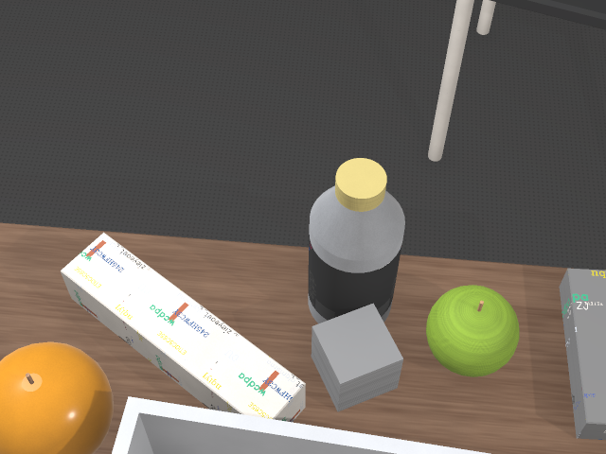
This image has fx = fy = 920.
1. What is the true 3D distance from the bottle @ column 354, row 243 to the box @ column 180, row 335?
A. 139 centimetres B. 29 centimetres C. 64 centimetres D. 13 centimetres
D. 13 centimetres
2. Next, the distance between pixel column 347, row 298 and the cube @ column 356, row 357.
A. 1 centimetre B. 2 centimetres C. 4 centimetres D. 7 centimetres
C. 4 centimetres
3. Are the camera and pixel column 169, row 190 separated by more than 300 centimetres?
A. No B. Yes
A. No
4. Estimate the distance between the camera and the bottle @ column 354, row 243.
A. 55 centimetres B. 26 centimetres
A. 55 centimetres
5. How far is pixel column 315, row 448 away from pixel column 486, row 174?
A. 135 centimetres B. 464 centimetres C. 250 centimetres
A. 135 centimetres
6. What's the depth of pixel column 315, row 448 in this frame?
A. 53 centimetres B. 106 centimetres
A. 53 centimetres
